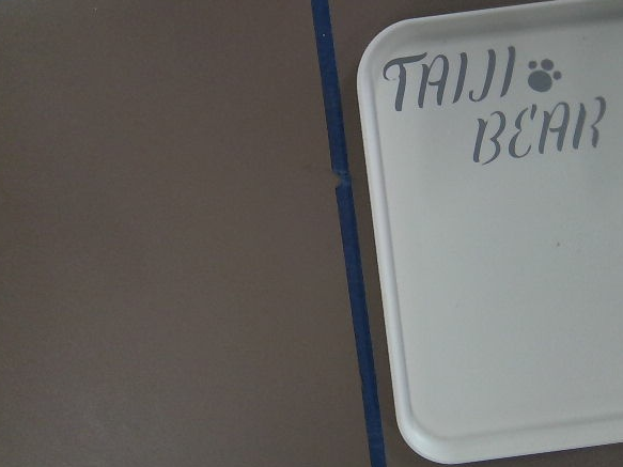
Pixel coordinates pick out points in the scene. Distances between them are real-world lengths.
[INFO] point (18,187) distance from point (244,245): 0.14 m
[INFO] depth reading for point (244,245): 0.31 m
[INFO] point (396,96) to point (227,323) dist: 0.17 m
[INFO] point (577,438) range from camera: 0.31 m
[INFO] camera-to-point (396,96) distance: 0.30 m
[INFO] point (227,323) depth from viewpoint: 0.31 m
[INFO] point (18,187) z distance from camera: 0.30 m
